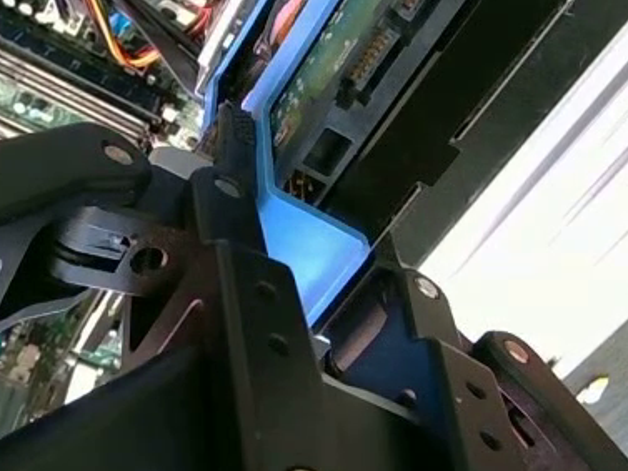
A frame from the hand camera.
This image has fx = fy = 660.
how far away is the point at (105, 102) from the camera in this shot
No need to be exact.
It's 35 cm away.
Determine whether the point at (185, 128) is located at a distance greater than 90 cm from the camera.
Nope
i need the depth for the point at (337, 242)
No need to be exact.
Looks like 13 cm.
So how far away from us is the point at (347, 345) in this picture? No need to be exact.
It's 13 cm away.
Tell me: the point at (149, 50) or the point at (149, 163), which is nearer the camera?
The closer one is the point at (149, 163).
